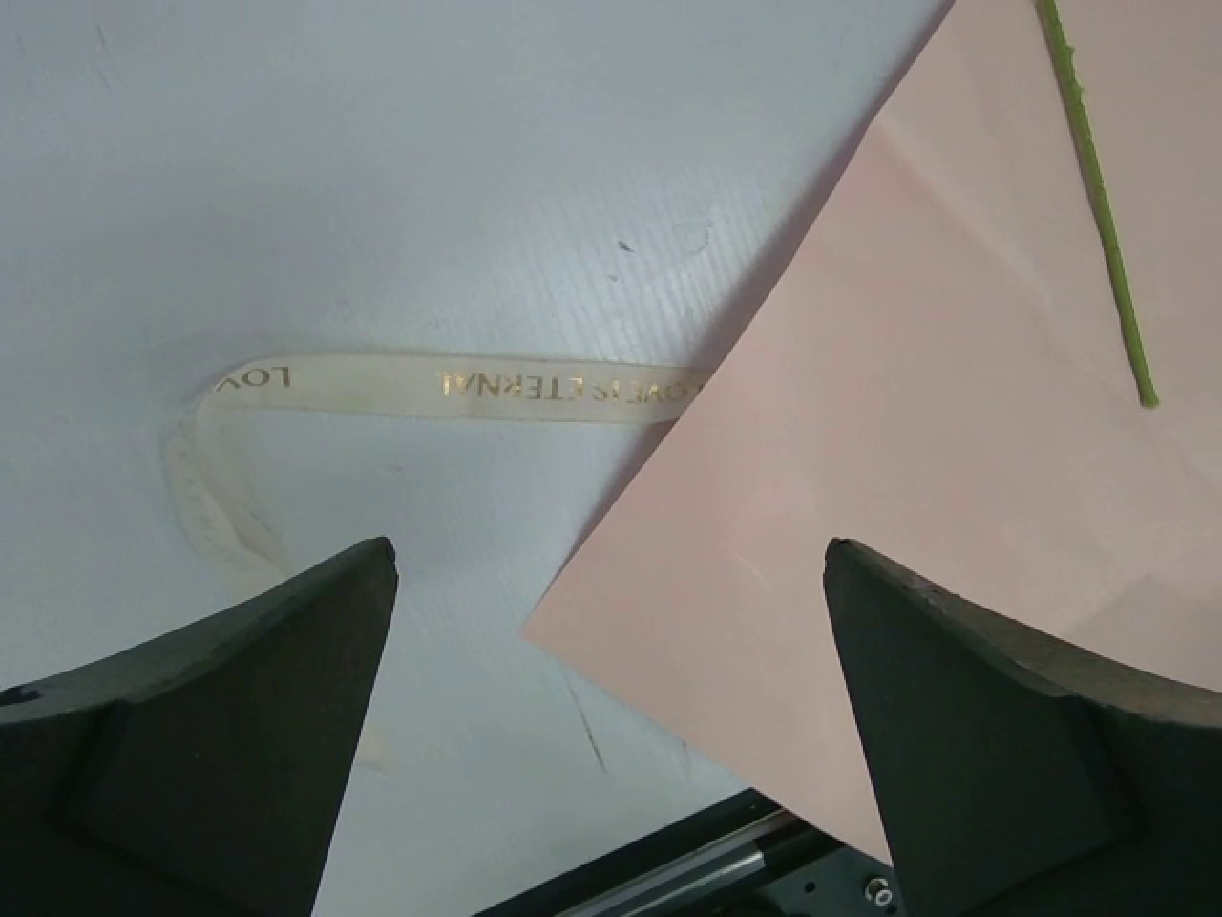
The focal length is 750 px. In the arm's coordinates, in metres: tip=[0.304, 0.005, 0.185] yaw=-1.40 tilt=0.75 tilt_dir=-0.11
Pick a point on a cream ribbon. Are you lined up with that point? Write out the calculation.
Cream ribbon: at (478, 383)
Where the gripper would land if lowered vertically: (512, 446)
Gap right in the picture ≈ -0.013 m
Gap up in the picture ≈ 0.026 m
Picture right, in the arm's axes = (cos(yaw), sin(yaw)) = (cos(-1.40), sin(-1.40)) = (0.170, -0.985)
Picture up, in the arm's axes = (-sin(yaw), cos(yaw)) = (0.985, 0.170)
Move = gap right × picture right + gap up × picture up = -0.013 × (0.170, -0.985) + 0.026 × (0.985, 0.170) = (0.023, 0.017) m
Target = tip + move = (0.304, 0.005) + (0.023, 0.017) = (0.327, 0.022) m
Distance to move = √(0.023² + 0.017²) = 0.029 m
Lined up (within 0.02 m)? 0.029 ≥ 0.02, so no
